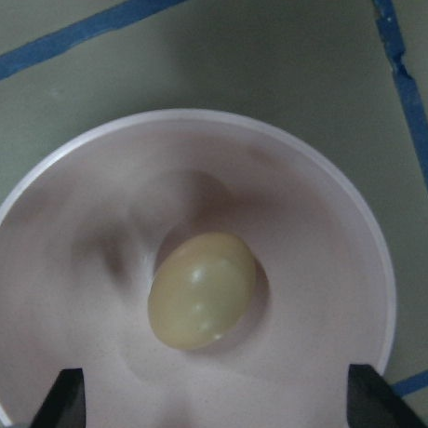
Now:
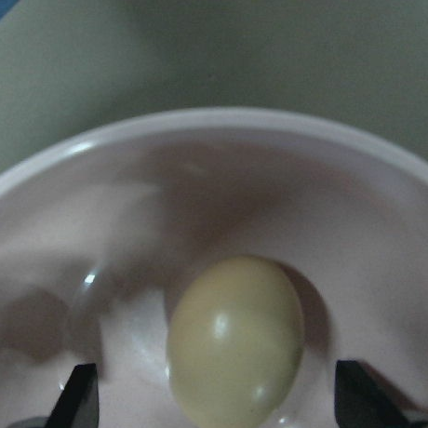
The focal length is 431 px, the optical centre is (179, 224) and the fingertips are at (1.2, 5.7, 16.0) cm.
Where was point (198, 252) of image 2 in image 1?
[200, 225]
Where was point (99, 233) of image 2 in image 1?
[143, 182]
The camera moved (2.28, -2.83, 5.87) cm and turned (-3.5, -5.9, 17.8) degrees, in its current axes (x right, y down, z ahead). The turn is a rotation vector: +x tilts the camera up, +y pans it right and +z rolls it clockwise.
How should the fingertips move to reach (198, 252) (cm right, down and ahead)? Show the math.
Match in image 1: (200, 225)
Lens distortion: small
Corrected for the turn = (200, 225) rotated by (3.5, 5.9, -17.8) degrees = (239, 185)
Shift in y = 185 - 252 = -67 px
Pixels from centre = 185 - 224 = -39 px
Depth = (focal length * move down - pixels from centre * move ahead) / shift = (431 * (-2.83) - (-39) * 5.87) / (-67) = (-1219.73 - (-228.93)) / (-67) = -990.8 / (-67) = 14.8 cm
Right of the camera = (x - centre x) * depth / focal length = (198 - 179) * 14.8 / 431 = 0.7 cm
Down from the camera = (y - centre y) * depth / focal length = (252 - 224) * 14.8 / 431 = 1.0 cm
Offset = (right, down, depth) - fingertips = (0.7, 1.0, 14.8) - (1.2, 5.7, 16.0) = (-0.5, -4.7, -1.2) cm
Between the fingers? no
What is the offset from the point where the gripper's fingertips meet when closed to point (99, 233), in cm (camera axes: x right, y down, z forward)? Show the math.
Match in image 1: (143, 182)
Lens distortion: small
Corrected for the turn = (143, 182) rotated by (3.5, 5.9, -17.8) degrees = (171, 162)
Shift in x = 171 - 99 = 72 px
Pixels from centre = 171 - 179 = -8 px
Depth = (focal length * move right - pixels from centre * move ahead) / shift = (431 * 2.28 - (-8) * 5.87) / 72 = (982.68 - (-46.96)) / 72 = 1029.64 / 72 = 14.3 cm
Right of the camera = (x - centre x) * depth / focal length = (99 - 179) * 14.3 / 431 = -2.7 cm
Down from the camera = (y - centre y) * depth / focal length = (233 - 224) * 14.3 / 431 = 0.3 cm
Offset = (right, down, depth) - fingertips = (-2.7, 0.3, 14.3) - (1.2, 5.7, 16.0) = (-3.9, -5.4, -1.7) cm
Between the fingers? no
